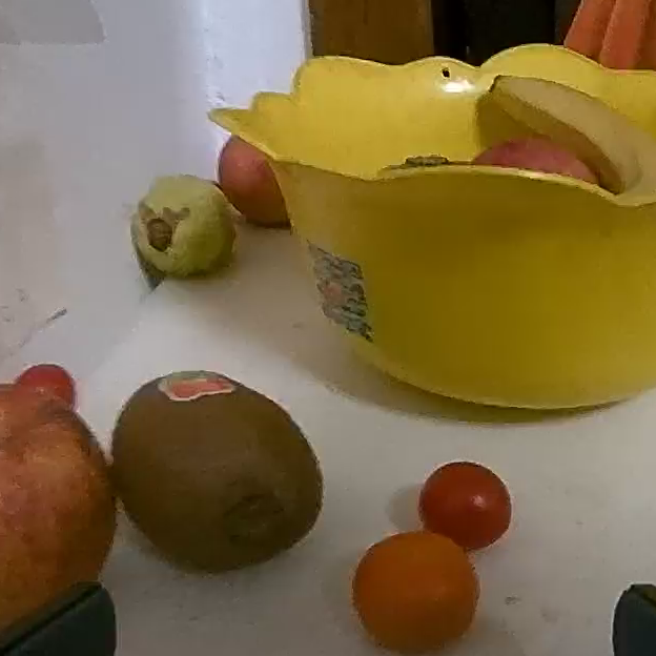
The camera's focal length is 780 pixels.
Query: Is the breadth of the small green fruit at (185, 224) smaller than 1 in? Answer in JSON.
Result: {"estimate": false}
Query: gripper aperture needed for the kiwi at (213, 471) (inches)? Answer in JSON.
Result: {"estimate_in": 2.0}
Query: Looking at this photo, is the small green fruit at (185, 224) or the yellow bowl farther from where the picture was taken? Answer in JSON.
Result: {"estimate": "small green fruit"}
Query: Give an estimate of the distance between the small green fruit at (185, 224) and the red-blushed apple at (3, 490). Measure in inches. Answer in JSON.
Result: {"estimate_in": 8.9}
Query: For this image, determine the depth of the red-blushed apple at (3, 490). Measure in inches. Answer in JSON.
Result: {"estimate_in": 6.9}
